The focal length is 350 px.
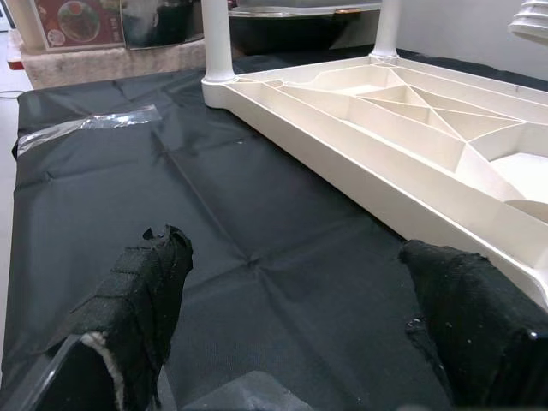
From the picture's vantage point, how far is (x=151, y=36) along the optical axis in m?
0.92

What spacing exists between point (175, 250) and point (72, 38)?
99.5 centimetres

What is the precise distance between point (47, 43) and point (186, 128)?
2.226ft

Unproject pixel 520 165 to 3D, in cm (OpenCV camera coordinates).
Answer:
(23.1, -3.7, 32.9)

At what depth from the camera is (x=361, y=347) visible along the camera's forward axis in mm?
179

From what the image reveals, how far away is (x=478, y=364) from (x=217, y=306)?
6.14 inches

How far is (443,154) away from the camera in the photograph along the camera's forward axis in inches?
13.06

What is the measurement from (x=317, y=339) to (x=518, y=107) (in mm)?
409

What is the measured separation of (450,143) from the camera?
327 millimetres

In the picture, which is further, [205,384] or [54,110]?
[54,110]

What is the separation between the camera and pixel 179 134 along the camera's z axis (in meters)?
0.41

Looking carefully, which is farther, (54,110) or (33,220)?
(54,110)

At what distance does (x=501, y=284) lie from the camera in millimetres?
70

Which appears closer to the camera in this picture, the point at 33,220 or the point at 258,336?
the point at 258,336

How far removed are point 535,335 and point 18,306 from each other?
0.800ft

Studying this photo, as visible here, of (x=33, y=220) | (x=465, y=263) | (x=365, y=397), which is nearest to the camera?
(x=465, y=263)

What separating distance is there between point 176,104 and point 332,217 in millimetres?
325

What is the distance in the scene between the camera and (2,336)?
0.19m

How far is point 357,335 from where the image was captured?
185mm

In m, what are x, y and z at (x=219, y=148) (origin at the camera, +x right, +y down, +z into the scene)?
(-0.063, -0.061, 0.378)

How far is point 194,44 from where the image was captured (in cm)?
97.4

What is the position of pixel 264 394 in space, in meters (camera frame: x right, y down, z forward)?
(-0.006, 0.088, 0.161)

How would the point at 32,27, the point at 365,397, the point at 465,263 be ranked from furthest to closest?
the point at 32,27 → the point at 365,397 → the point at 465,263
